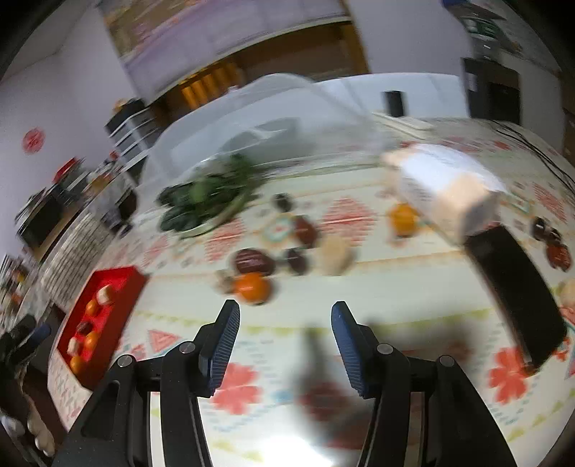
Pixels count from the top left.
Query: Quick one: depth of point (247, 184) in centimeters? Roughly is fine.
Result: 38
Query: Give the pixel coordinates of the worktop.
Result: (359, 287)
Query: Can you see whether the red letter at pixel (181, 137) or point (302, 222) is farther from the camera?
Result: not in view
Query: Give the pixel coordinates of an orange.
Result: (252, 287)
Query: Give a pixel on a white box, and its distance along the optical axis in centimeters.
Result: (446, 187), 17 cm
